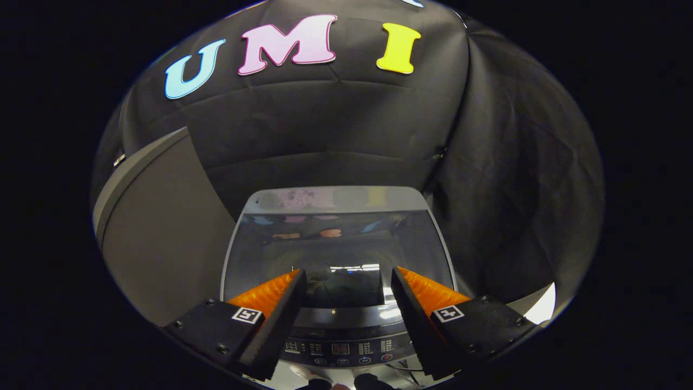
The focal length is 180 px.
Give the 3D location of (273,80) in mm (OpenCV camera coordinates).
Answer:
(-268, -492, 433)

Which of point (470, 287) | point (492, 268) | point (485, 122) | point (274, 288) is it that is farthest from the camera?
point (470, 287)

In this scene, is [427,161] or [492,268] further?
[427,161]

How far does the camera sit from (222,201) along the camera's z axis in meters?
0.764

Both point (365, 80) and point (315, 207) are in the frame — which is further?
point (365, 80)

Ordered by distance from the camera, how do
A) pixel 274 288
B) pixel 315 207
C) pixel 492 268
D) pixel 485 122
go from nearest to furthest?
pixel 274 288 → pixel 315 207 → pixel 485 122 → pixel 492 268

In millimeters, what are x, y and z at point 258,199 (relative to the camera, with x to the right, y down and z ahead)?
(-178, -6, 314)

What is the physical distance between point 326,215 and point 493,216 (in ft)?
2.249

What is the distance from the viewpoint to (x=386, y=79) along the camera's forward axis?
0.494 m

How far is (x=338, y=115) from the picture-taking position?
586mm

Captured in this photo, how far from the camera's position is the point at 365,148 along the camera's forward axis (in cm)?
70.6

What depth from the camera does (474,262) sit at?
65.8 cm

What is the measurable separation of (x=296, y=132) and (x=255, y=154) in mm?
203

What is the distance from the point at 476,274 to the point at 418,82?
1020mm

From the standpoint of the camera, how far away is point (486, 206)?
1.926ft

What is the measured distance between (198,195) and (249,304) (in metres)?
0.219

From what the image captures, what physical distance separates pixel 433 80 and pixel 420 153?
15.94 inches

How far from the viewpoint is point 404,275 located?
13.7 cm

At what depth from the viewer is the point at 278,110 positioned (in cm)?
52.5

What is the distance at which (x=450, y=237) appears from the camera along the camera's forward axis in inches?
31.97

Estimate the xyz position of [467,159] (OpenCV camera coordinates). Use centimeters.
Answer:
(51.9, -21.7, 63.8)

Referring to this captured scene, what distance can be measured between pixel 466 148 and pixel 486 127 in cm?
15.7
